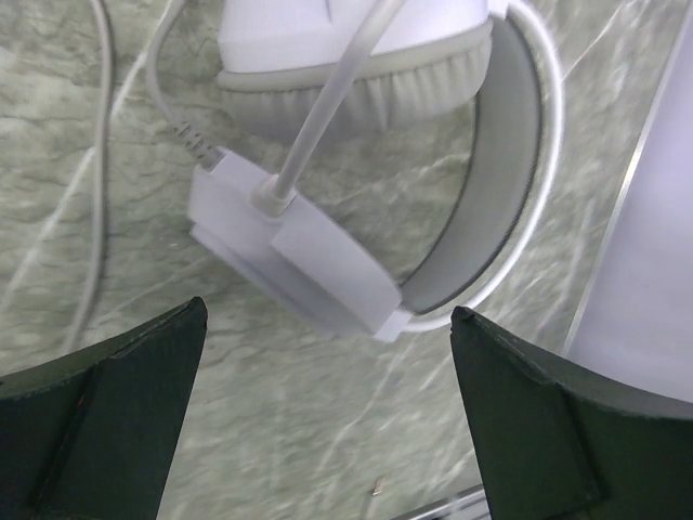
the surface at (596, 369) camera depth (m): 0.482
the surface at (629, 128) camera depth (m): 0.370
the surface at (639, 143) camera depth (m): 0.387
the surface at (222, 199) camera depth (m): 0.136
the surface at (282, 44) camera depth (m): 0.121
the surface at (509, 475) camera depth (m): 0.096
